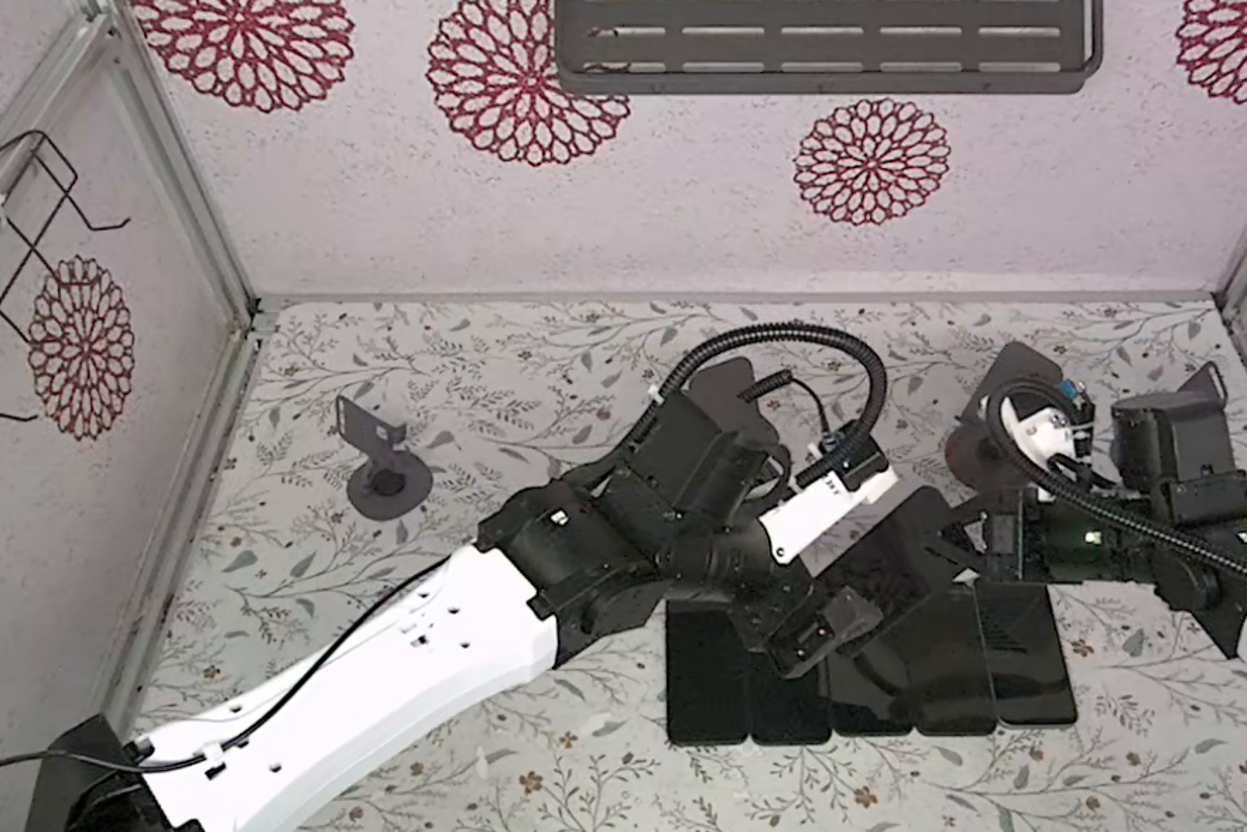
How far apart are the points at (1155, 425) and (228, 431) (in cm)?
93.6
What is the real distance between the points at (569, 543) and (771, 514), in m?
0.16
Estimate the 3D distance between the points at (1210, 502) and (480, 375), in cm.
78.2
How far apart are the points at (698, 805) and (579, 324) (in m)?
0.57
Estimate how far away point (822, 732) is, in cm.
90.3
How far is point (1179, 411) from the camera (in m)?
0.62
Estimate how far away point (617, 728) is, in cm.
91.3
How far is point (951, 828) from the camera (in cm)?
85.8
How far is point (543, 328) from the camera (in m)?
1.22
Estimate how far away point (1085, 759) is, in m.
0.90
